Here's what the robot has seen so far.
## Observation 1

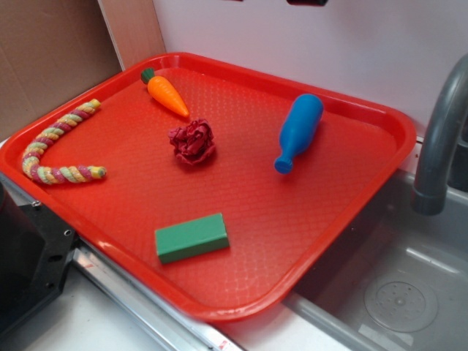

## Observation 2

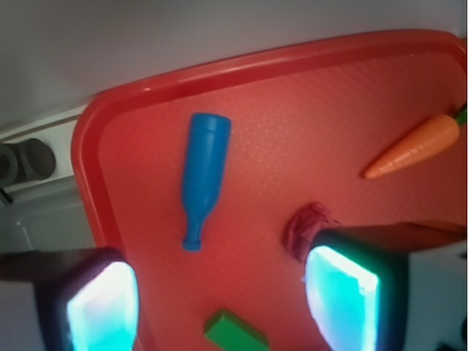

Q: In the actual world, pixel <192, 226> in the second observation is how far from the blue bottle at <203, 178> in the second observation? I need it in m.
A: 0.042 m.
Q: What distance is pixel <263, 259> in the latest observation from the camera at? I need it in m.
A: 0.224 m.
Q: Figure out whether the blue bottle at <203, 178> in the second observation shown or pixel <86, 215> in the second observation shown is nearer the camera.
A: The blue bottle at <203, 178> in the second observation shown.
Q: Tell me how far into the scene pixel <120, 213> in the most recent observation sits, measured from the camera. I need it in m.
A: 0.218 m.
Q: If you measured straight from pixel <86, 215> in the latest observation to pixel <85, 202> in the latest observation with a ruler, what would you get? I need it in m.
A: 0.026 m.
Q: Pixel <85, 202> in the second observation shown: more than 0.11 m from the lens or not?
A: Yes.
